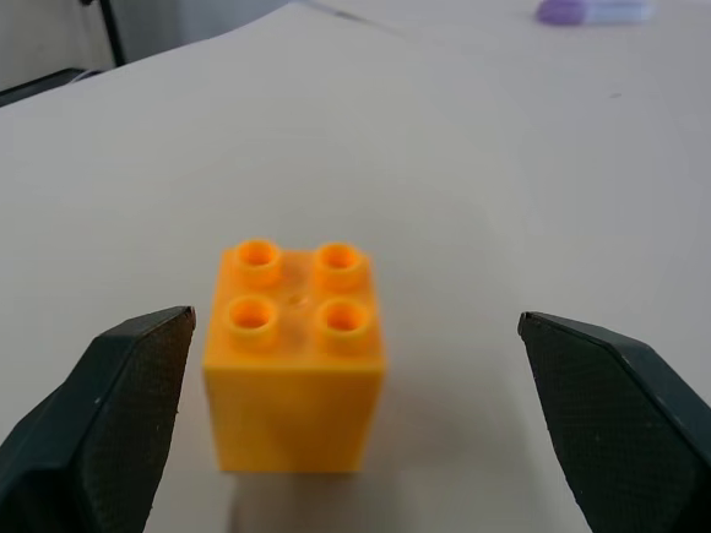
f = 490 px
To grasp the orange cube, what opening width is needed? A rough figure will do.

Approx. 32 millimetres

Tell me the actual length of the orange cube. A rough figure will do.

Approx. 49 millimetres

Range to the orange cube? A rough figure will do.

Approx. 86 millimetres

